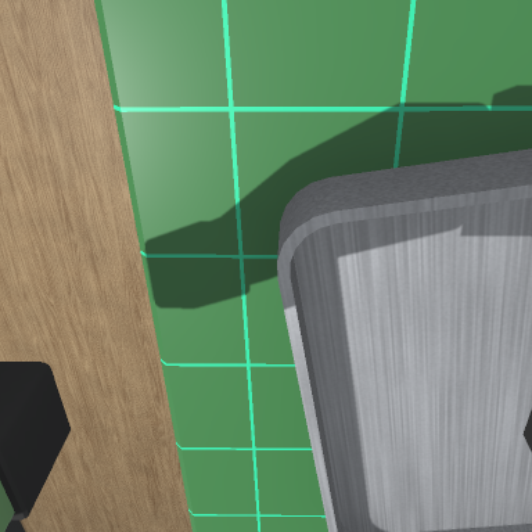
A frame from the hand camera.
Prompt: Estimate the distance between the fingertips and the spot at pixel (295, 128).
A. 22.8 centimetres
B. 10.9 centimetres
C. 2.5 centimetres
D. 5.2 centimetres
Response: D

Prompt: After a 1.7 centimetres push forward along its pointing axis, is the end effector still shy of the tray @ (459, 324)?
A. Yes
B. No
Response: A

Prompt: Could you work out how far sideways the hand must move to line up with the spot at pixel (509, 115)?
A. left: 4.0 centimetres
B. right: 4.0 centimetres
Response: B

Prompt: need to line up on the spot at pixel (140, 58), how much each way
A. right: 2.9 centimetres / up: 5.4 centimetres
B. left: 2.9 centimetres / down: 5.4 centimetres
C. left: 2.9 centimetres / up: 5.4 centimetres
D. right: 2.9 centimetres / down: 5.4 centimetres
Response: C

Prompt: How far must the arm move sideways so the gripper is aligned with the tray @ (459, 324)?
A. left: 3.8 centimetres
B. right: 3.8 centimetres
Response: B

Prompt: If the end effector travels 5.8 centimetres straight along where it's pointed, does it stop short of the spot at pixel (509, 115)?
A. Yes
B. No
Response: B

